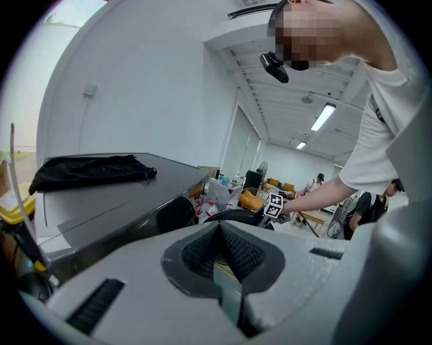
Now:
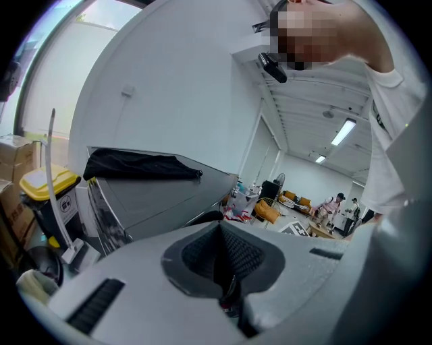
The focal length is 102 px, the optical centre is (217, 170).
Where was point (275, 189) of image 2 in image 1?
[258, 177]
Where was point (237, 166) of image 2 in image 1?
[218, 158]
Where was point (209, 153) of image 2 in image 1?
[184, 148]
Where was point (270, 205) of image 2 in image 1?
[254, 194]
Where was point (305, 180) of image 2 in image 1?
[287, 166]
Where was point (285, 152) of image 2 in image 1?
[266, 141]
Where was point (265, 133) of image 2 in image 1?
[244, 123]
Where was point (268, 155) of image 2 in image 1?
[250, 145]
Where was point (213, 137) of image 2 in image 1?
[187, 131]
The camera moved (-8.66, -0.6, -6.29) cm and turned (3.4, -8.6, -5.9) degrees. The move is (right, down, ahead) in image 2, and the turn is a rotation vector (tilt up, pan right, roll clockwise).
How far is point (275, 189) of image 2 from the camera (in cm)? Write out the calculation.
Same point in image 1: (258, 177)
Lens distortion: too large to triangulate
Estimated depth ≈ 236.8 cm
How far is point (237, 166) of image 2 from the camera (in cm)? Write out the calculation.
Same point in image 1: (218, 158)
Lens distortion: small
Corrected for the turn = (218, 158) rotated by (-3.4, 8.6, 5.9) degrees = (234, 165)
Disparity in x = 234 − 237 = -3 px, too small to triangulate
Estimated depth ≈ 202.7 cm
